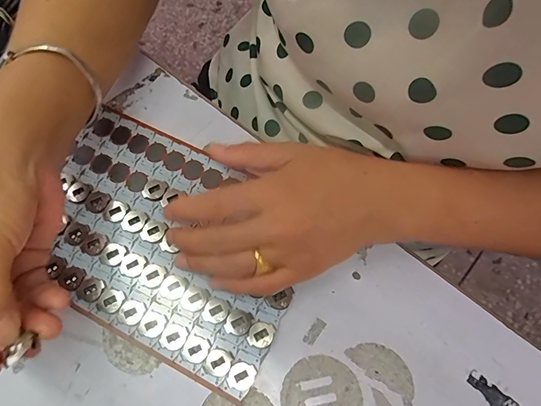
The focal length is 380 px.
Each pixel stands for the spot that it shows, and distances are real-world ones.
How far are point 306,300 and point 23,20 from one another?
0.280 m

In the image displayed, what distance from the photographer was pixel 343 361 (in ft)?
0.884

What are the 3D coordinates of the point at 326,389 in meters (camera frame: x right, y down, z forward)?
(0.038, 0.128, 0.263)

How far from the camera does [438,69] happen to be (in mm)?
217

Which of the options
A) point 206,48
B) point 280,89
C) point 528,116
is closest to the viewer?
point 528,116

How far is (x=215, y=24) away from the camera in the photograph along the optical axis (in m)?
1.330

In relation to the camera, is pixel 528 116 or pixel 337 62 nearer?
pixel 528 116

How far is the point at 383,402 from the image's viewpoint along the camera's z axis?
26.1cm

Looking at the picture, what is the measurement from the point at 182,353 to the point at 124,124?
19.8 centimetres

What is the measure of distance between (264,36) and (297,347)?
0.851 feet

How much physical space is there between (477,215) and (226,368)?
199 mm

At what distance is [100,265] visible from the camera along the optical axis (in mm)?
282

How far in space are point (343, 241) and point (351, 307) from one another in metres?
0.061

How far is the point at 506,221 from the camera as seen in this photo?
0.891 ft

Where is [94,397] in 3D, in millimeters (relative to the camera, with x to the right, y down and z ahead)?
(-123, 136, 254)

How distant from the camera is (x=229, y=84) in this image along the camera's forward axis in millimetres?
414

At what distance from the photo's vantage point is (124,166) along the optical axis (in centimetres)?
31.3

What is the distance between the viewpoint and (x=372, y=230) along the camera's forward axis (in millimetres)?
253

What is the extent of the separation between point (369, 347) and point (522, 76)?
0.619 feet

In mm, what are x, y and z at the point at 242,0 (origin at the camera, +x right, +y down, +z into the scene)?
(-104, -706, 1337)

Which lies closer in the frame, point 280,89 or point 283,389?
point 283,389

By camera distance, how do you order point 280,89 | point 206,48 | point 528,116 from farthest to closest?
point 206,48, point 280,89, point 528,116

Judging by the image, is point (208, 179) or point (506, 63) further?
point (208, 179)
